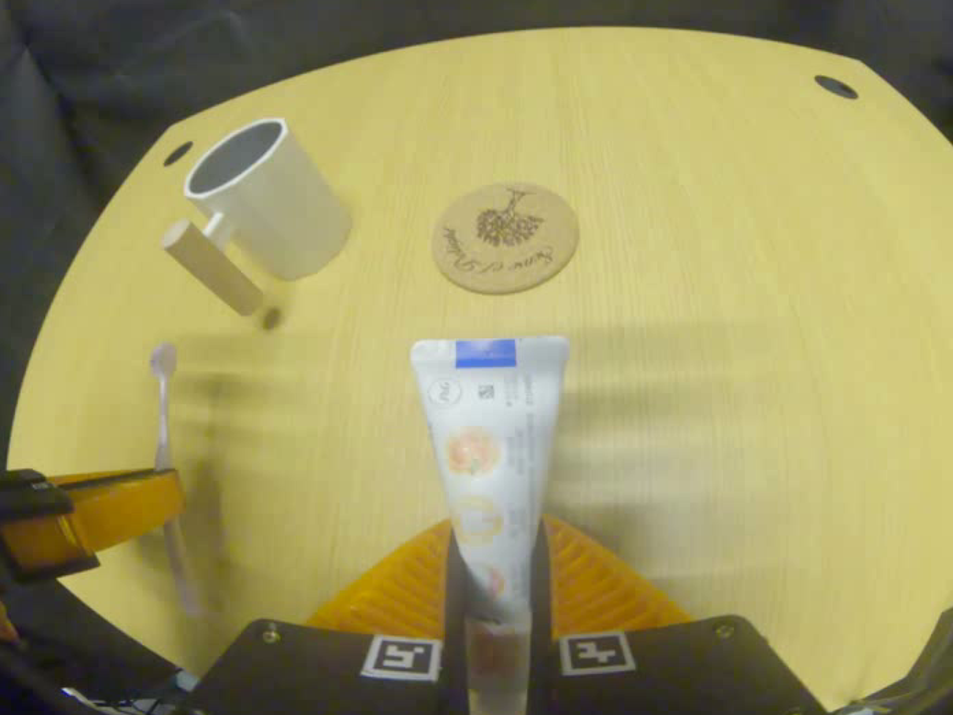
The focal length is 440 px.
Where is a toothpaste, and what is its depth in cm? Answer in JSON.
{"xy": [489, 380], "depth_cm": 10.5}
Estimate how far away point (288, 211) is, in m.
0.23
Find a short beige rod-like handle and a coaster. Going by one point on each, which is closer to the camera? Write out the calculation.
Short beige rod-like handle: pixel (192, 249), depth: about 18.2 cm
Coaster: pixel (508, 226), depth: about 26.8 cm
Compare the depths: 18.2 < 26.8
Closer: short beige rod-like handle
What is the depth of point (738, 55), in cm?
35.4
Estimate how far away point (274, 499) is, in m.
0.21
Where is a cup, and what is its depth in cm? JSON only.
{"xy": [258, 185], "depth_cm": 20.3}
